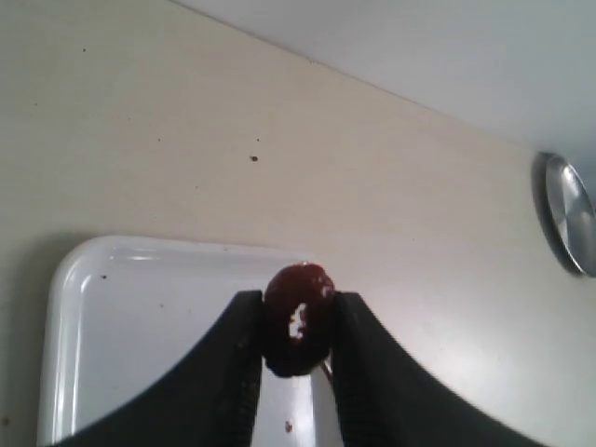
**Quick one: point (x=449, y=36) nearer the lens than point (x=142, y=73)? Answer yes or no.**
no

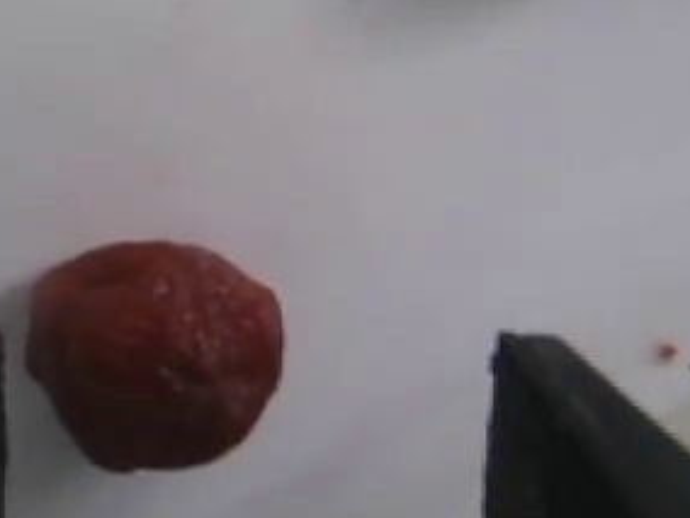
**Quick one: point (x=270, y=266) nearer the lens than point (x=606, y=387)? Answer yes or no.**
no

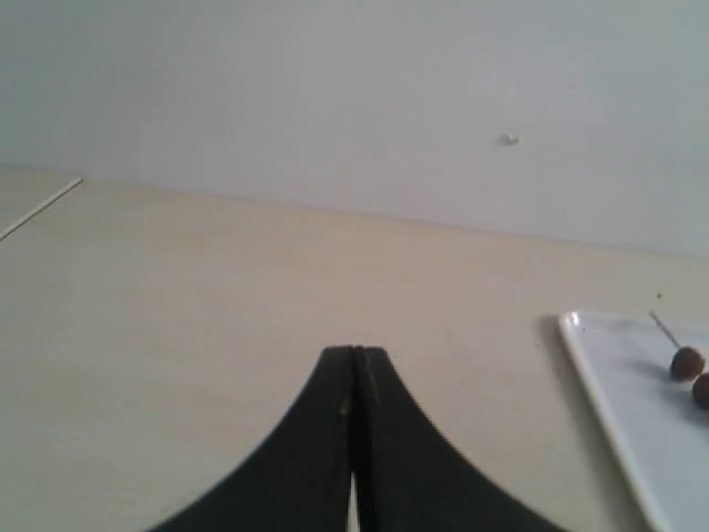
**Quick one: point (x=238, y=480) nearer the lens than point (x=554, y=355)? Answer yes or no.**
yes

